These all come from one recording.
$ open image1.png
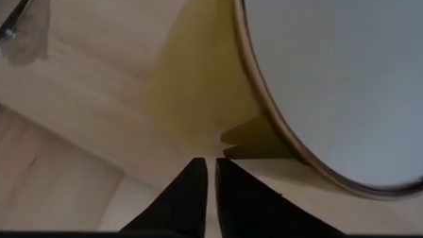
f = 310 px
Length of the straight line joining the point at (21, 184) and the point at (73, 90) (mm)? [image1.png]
72 mm

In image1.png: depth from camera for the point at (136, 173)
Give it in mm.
166 mm

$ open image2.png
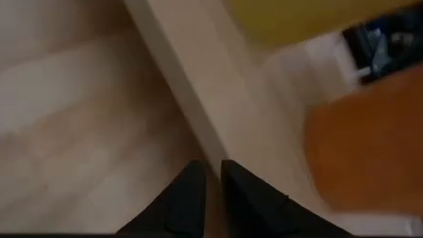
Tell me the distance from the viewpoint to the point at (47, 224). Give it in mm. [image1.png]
179 mm

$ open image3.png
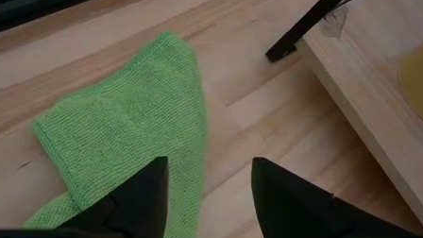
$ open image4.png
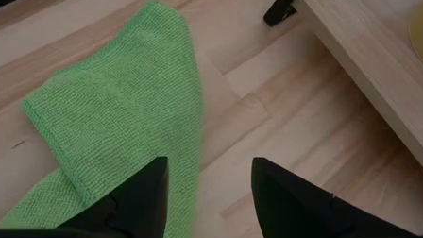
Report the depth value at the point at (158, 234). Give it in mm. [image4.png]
87 mm

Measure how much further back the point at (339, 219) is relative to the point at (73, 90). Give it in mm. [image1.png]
70 mm

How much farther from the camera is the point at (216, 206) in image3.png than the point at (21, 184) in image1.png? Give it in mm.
50 mm

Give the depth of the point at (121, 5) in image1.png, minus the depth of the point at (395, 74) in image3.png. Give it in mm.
-100 mm

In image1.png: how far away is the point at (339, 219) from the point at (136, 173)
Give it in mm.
152 mm

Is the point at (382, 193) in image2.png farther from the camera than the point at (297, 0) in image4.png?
no

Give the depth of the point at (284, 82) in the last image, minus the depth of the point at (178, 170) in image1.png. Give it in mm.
83 mm

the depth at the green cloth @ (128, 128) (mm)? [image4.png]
178 mm

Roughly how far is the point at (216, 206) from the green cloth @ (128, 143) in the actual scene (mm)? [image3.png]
84 mm

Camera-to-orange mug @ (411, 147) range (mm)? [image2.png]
149 mm

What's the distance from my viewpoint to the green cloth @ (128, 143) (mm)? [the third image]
186 mm

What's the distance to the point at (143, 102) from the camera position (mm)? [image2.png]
162 mm

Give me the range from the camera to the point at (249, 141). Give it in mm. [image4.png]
235 mm

